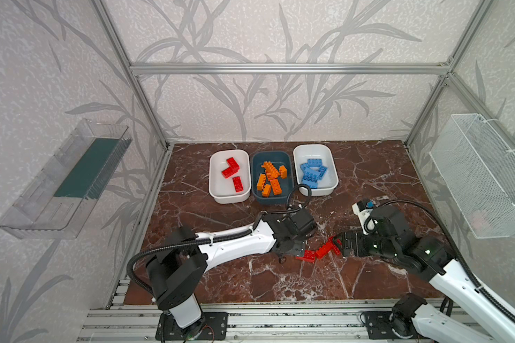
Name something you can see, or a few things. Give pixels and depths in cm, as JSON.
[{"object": "red lego brick upright", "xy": [233, 168], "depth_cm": 109.1}, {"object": "small orange lego brick", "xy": [282, 171], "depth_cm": 106.9}, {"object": "blue lego brick", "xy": [304, 167], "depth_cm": 110.7}, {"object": "orange lego brick", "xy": [276, 187], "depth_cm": 104.6}, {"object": "red lego brick", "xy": [228, 172], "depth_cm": 109.5}, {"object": "blue lego brick", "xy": [322, 169], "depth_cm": 109.1}]
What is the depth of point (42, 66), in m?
0.624
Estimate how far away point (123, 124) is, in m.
0.958
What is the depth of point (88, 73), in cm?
78.4
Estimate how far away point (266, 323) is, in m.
0.765
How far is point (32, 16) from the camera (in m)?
0.602
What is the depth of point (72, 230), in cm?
55.9
